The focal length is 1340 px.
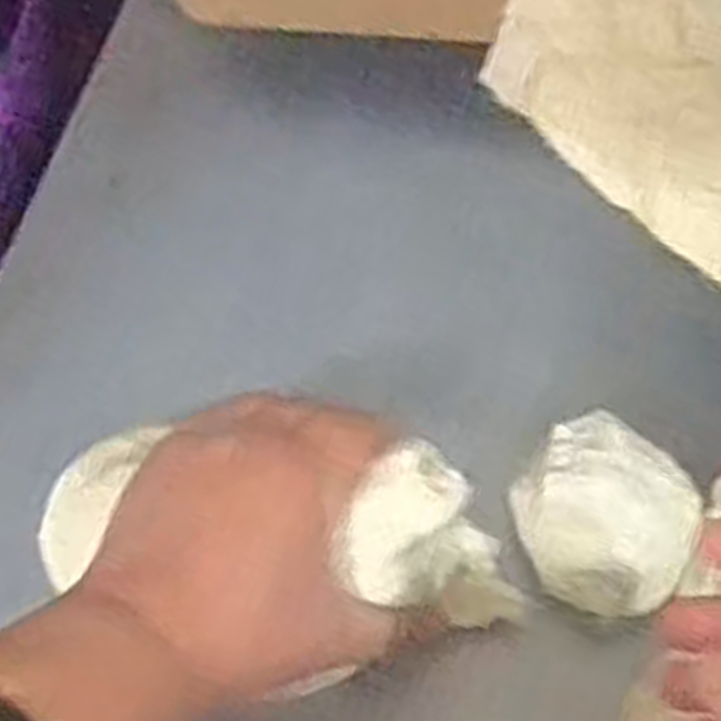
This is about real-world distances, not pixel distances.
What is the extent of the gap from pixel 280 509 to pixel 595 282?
0.660 ft

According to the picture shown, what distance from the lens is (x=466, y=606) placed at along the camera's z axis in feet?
1.632

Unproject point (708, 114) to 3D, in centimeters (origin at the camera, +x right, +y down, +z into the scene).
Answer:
(11.4, -8.0, 42.8)

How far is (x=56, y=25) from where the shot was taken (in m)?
0.666

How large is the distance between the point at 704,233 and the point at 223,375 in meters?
0.227

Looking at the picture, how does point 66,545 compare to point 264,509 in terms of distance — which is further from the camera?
point 66,545

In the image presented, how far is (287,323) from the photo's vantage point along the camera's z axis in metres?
0.590

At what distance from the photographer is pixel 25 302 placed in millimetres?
592

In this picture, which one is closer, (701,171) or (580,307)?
(701,171)

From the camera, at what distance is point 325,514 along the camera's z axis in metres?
0.449

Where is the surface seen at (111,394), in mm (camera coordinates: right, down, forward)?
(-105, 14, 582)

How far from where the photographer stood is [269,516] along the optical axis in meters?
0.438

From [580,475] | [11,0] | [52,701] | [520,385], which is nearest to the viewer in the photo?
[52,701]

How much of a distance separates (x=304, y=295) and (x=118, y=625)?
0.698 feet

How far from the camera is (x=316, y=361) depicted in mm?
585

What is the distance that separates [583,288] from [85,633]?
0.867 ft

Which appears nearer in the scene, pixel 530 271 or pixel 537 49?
pixel 537 49

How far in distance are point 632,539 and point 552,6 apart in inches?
7.45

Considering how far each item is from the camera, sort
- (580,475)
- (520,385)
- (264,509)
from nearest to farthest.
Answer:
(264,509) → (580,475) → (520,385)

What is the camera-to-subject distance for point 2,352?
0.585m

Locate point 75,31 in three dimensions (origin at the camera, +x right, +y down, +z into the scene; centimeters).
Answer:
(-14.1, -16.2, 66.4)

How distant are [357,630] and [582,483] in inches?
3.77

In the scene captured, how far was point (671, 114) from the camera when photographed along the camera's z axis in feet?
1.433
